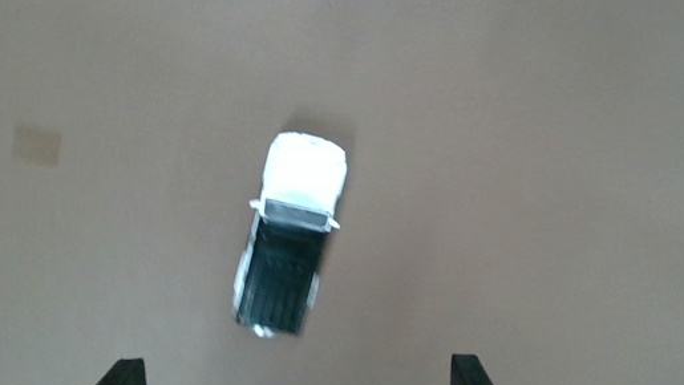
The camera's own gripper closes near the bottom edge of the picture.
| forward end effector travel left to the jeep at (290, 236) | 16.5 cm |
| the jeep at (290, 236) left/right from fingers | 1.7 cm left |
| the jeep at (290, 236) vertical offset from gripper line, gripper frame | 0.8 cm up |
